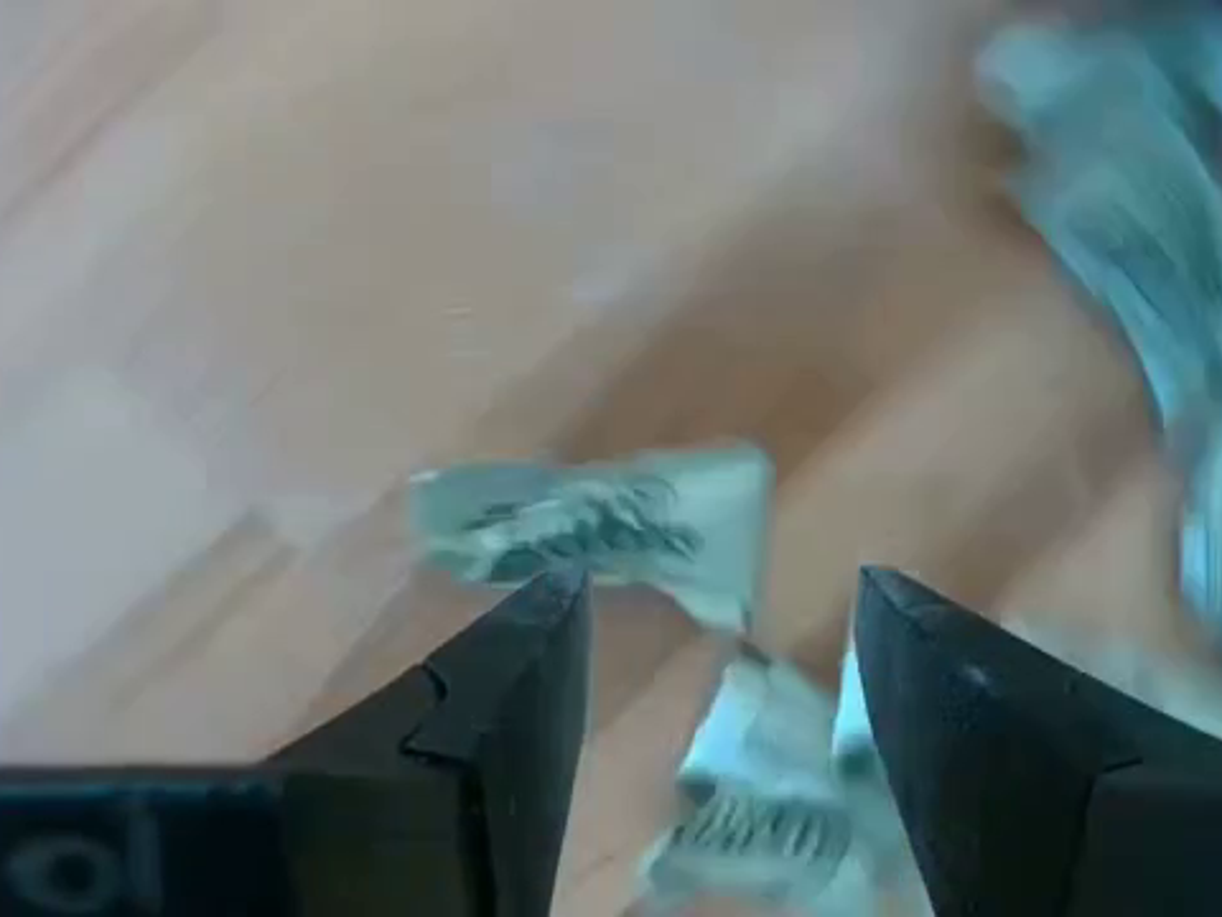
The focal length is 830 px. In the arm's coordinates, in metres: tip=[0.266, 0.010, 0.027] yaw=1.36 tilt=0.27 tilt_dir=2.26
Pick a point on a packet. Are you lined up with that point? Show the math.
Packet: at (591, 520)
Going straight down, the gripper lands at: (700, 566)
Offset right in the picture: about -0.017 m
Offset up in the picture: about 0.008 m
Picture right, in the arm's axes = (cos(yaw), sin(yaw)) = (cos(1.36), sin(1.36)) = (0.209, 0.978)
Picture up, in the arm's axes = (-sin(yaw), cos(yaw)) = (-0.978, 0.209)
Move = offset right * picture right + offset up * picture up = -0.017 * (0.209, 0.978) + 0.008 * (-0.978, 0.209) = (-0.011, -0.015) m
New position = tip + move = (0.266, 0.010) + (-0.011, -0.015) = (0.255, -0.005) m
Length of the move = sqrt((-0.011)^2 + (-0.015)^2) = 0.019 m
Lined up (within 0.02 m)? 0.019 < 0.02, so yes
